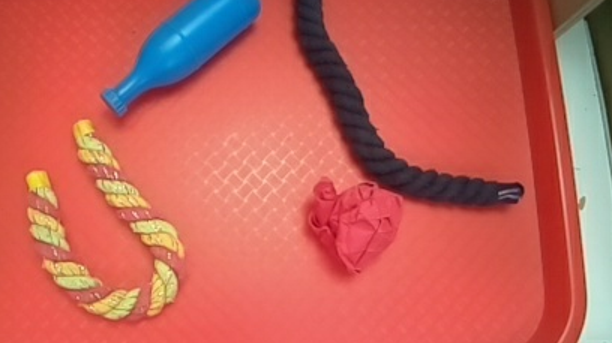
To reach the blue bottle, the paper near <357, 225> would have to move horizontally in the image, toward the left.
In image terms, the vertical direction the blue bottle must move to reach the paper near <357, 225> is down.
